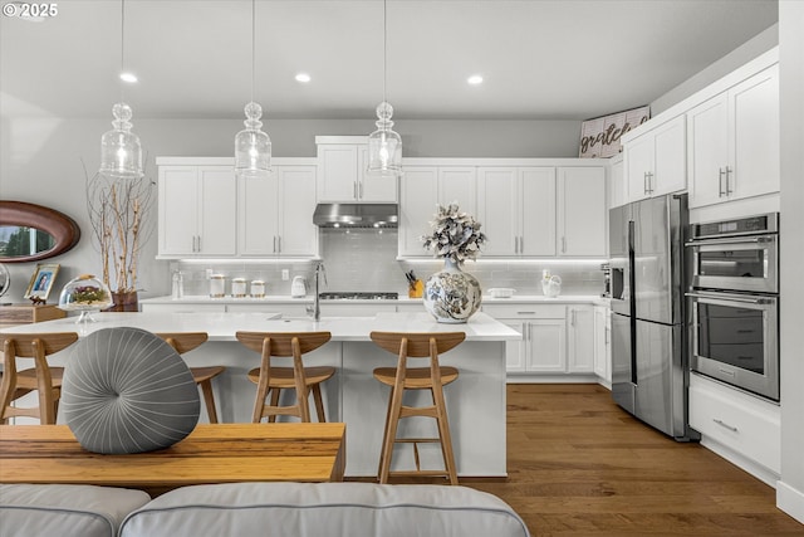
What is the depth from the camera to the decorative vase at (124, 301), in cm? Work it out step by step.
Opposite edges: (107, 309), (138, 309)
Physical span across the line of sight ~ 31.4 cm
Span in the image = 138 - 107 = 31 px
Focal length ~ 460 px
Depth = focal length * physical span / span in the image = 460 * 31.4 / 31 = 465.9 cm
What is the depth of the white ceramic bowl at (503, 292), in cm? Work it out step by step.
Opposite edges: (487, 292), (515, 292)
Physical span across the line of sight ~ 30.2 cm
Span in the image = 515 - 487 = 28 px
Depth = focal length * physical span / span in the image = 460 * 30.2 / 28 = 496.1 cm
